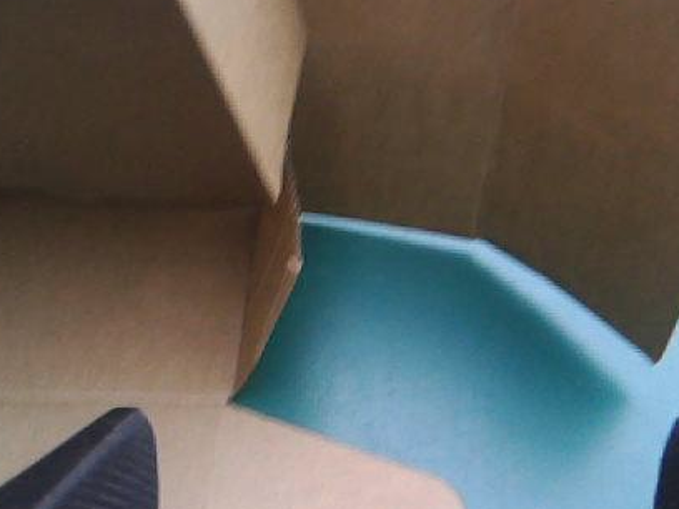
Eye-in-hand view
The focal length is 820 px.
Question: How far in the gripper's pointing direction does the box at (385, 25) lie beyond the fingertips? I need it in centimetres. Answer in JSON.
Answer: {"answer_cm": 20.2}

